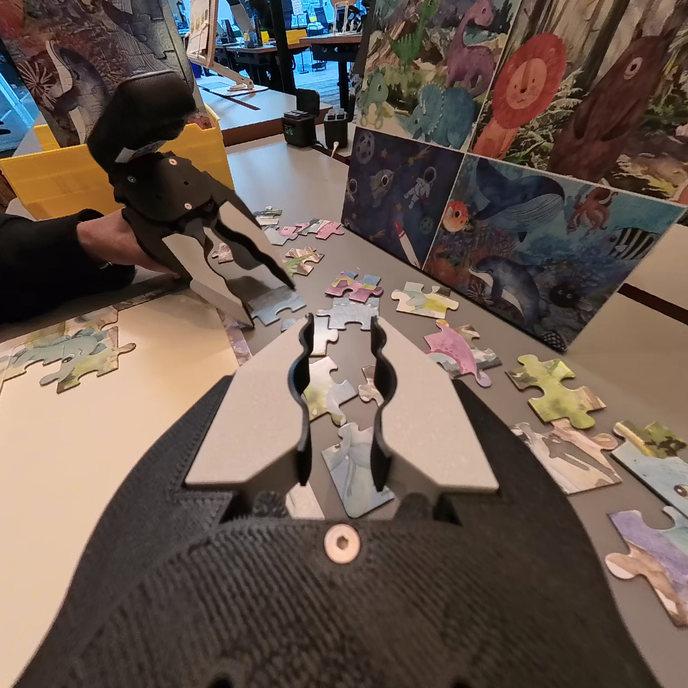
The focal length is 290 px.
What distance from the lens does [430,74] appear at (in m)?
0.254

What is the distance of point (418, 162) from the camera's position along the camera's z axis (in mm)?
285

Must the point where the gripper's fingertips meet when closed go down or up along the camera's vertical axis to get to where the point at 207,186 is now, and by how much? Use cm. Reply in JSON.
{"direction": "up", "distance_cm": 13.2}

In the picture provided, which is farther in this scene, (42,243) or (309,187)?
(309,187)

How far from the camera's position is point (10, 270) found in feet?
0.912

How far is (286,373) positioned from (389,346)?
3.9 cm

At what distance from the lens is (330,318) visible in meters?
0.280

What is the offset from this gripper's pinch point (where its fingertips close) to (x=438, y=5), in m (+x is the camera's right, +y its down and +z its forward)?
(0.077, -0.260, 0.081)

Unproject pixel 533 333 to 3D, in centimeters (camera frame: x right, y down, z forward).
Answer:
(16.1, -0.9, 24.5)

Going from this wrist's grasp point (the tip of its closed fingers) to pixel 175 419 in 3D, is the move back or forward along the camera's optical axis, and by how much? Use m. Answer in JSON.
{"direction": "forward", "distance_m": 0.065}

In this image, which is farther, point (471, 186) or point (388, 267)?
point (388, 267)

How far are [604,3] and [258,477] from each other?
301 millimetres

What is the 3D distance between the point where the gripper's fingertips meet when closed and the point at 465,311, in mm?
168

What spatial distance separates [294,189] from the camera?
1.625 feet

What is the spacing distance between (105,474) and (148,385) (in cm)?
7.1

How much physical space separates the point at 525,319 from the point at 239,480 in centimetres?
26.0

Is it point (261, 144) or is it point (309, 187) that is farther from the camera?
point (261, 144)

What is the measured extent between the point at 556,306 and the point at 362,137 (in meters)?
0.272

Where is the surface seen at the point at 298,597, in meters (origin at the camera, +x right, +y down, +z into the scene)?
(-0.007, 0.038, 0.044)

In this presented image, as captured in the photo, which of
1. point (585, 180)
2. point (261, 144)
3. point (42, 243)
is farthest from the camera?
point (261, 144)

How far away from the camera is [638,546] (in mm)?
150

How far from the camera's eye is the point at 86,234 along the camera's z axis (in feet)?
0.927

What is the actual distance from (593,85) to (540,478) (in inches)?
9.80

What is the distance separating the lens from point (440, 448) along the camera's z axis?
0.233 feet

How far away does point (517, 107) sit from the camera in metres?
0.212

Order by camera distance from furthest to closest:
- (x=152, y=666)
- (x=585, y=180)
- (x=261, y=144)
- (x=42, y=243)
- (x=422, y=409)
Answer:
(x=261, y=144) > (x=42, y=243) > (x=585, y=180) > (x=422, y=409) > (x=152, y=666)

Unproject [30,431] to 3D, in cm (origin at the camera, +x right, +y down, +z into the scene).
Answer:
(-23.8, 6.7, 21.9)
